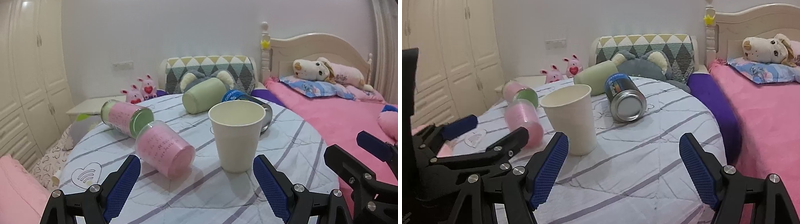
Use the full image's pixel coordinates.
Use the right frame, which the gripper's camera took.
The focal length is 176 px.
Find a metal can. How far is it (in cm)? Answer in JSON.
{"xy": [625, 100], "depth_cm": 29.3}
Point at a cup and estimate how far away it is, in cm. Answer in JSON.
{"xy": [571, 120], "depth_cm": 20.8}
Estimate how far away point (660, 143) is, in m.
0.243
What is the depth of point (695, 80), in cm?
89.6
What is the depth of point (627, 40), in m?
1.192
